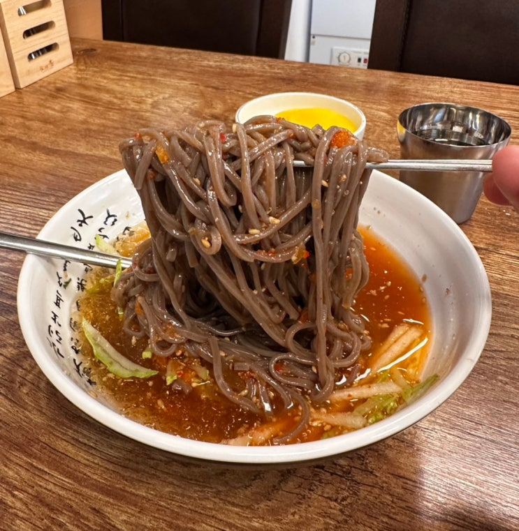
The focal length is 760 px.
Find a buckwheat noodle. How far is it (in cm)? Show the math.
Location: (250, 256)
Endpoints: (216, 122), (292, 435)
Size in pixels = √((292 - 216)² + (435 - 122)²) = 322 px
Physical size ≈ 15.7 cm
Distance = focal length · physical size / size in pixels = 760 · 15.7 / 322 = 37.1 cm
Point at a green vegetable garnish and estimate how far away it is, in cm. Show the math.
Location: (113, 356)
Endpoints: (82, 326), (148, 377)
Size in pixels = √((148 - 82)² + (377 - 326)²) = 83 px
Physical size ≈ 4.2 cm
Distance = focal length · physical size / size in pixels = 760 · 4.2 / 83 = 38.5 cm
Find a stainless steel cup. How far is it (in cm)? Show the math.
Location: (450, 144)
Endpoints: (446, 103), (457, 222)
Size in pixels = √((457 - 446)² + (222 - 103)²) = 120 px
Physical size ≈ 7.6 cm
Distance = focal length · physical size / size in pixels = 760 · 7.6 / 120 = 48.1 cm
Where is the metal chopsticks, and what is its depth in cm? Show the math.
Location: (425, 165)
Endpoints: (294, 165), (491, 165)
Size in pixels = 491 - 294 = 197 px
Physical size ≈ 8.9 cm
Distance = focal length · physical size / size in pixels = 760 · 8.9 / 197 = 34.3 cm
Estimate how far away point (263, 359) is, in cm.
38.6
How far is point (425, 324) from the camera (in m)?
0.399
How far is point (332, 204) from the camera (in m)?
0.357
